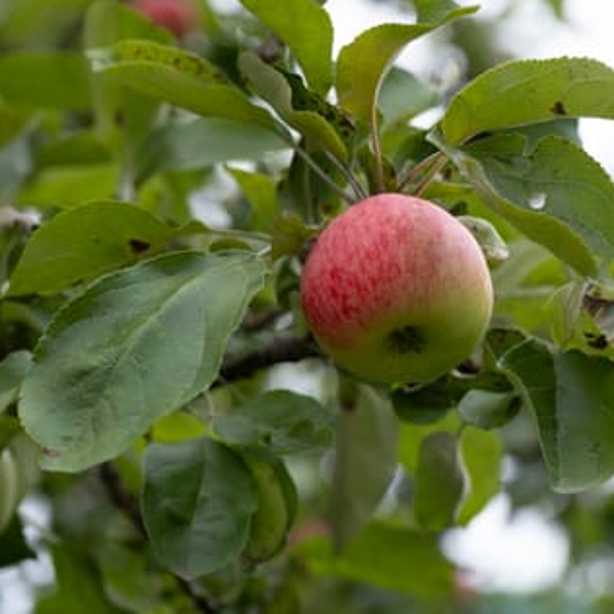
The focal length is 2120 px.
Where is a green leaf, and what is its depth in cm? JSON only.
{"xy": [552, 98], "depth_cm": 74.4}
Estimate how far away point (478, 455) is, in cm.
95.5
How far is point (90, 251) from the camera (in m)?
0.77
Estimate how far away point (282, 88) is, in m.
0.76
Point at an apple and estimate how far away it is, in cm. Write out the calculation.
Location: (397, 290)
Endpoints: (321, 232), (473, 350)
Span in the image = √((473 − 321)² + (350 − 232)²) = 192 px
True span ≈ 6.6 cm
Distance from the camera = focal length × true span / span in the image = 2120 × 6.6 / 192 = 72.9 cm
